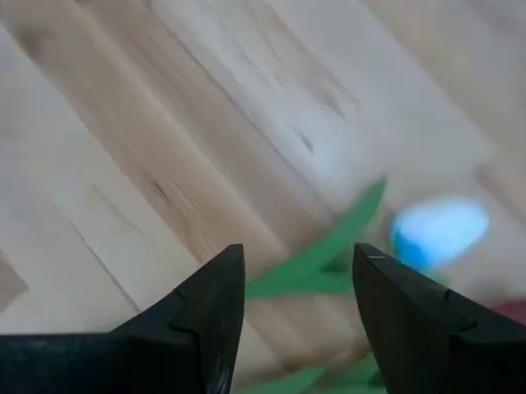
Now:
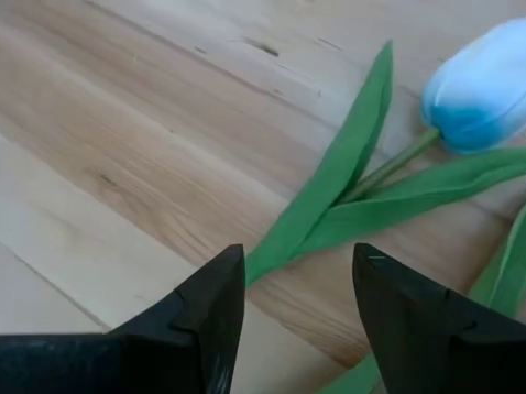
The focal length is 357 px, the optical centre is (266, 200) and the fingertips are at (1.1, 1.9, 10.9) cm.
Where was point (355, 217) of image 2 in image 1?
[328, 285]
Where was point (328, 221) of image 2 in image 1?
[311, 278]
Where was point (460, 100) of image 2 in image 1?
[413, 239]
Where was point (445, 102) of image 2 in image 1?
[406, 235]
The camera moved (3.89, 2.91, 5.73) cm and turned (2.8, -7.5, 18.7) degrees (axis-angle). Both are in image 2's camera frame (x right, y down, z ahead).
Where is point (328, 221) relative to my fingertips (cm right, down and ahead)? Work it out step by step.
Match in image 1: (311, 278)
Lens distortion: small
Corrected for the turn = (311, 278) rotated by (-2.8, 7.5, -18.7) degrees = (386, 272)
Parallax in x = 386 - 328 = 58 px
Pixels from centre = 386 - 266 = 120 px
Depth = (focal length * move right - pixels from centre * move ahead) / parallax = (357 * 3.89 - 120 * 5.73) / 58 = (1388.73 - 687.6) / 58 = 701.13 / 58 = 12.1 cm
Right of the camera = (x - centre x) * depth / focal length = (328 - 266) * 12.1 / 357 = 2.1 cm
Down from the camera = (y - centre y) * depth / focal length = (221 - 200) * 12.1 / 357 = 0.7 cm
From the fingertips = (right, down, depth) - fingertips = (2.1, 0.7, 12.1) - (1.1, 1.9, 10.9) = (1.0, -1.2, 1.2) cm
Would the fingertips close on that exact spot? no
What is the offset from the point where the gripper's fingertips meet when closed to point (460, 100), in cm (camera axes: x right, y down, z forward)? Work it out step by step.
Match in image 1: (413, 239)
Lens distortion: small
Corrected for the turn = (413, 239) rotated by (-2.8, 7.5, -18.7) degrees = (479, 199)
Parallax in y = 199 - 100 = 99 px
Pixels from centre = 199 - 200 = -1 px
Depth = (focal length * move down - pixels from centre * move ahead) / parallax = (357 * 2.91 - (-1) * 5.73) / 99 = (1038.87 - (-5.73)) / 99 = 1044.6 / 99 = 10.6 cm
Right of the camera = (x - centre x) * depth / focal length = (460 - 266) * 10.6 / 357 = 5.8 cm
Down from the camera = (y - centre y) * depth / focal length = (100 - 200) * 10.6 / 357 = -3.0 cm
From the fingertips = (right, down, depth) - fingertips = (5.8, -3.0, 10.6) - (1.1, 1.9, 10.9) = (4.7, -4.9, -0.3) cm
Would the fingertips close on that exact spot? no
